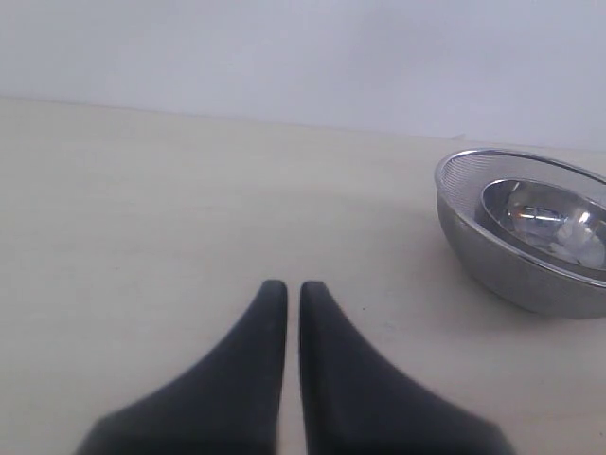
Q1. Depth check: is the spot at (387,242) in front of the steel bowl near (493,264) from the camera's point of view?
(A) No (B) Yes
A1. (A) No

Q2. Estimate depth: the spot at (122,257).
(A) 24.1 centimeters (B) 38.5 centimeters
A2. (B) 38.5 centimeters

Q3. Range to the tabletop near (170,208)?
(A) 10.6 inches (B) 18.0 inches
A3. (B) 18.0 inches

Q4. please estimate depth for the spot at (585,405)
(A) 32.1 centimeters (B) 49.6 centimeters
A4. (A) 32.1 centimeters

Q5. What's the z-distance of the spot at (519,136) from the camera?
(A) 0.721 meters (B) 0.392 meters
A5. (A) 0.721 meters

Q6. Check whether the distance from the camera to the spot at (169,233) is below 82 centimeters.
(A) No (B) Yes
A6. (B) Yes

